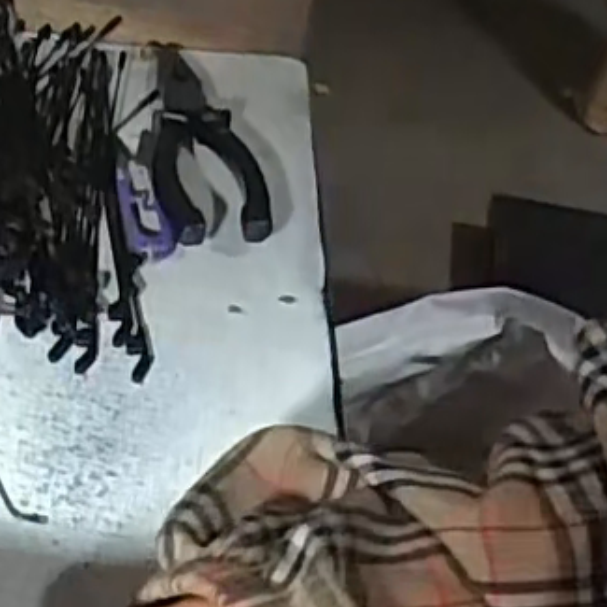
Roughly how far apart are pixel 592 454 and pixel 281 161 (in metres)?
0.258

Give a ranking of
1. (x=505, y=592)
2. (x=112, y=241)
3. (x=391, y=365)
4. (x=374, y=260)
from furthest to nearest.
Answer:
(x=374, y=260) → (x=391, y=365) → (x=112, y=241) → (x=505, y=592)

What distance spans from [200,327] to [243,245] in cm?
5.3

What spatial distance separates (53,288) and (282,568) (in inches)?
7.97

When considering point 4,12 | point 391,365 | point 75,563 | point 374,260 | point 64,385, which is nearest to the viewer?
point 75,563

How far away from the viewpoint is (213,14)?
0.588m

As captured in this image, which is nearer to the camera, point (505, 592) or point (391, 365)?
point (505, 592)

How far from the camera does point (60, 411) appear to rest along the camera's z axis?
37.8 centimetres

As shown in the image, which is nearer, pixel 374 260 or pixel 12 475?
pixel 12 475

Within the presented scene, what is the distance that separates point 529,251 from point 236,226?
4.555 feet

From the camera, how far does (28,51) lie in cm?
56.0

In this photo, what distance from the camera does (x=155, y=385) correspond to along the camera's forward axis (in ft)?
1.293

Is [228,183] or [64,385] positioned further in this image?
[228,183]

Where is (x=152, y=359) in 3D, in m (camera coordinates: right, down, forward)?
(-0.059, 0.022, 0.400)

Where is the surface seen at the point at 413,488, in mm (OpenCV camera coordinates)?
(29, 49, 282)

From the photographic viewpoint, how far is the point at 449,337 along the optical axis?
2.777ft

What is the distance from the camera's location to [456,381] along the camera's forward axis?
911 millimetres

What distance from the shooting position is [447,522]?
276 millimetres

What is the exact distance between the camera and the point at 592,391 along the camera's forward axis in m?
0.313

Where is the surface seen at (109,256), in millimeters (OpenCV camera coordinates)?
(-85, -20, 448)

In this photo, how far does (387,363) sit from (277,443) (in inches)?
19.77

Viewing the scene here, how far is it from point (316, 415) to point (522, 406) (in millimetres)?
568

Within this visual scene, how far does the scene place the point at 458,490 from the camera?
286mm
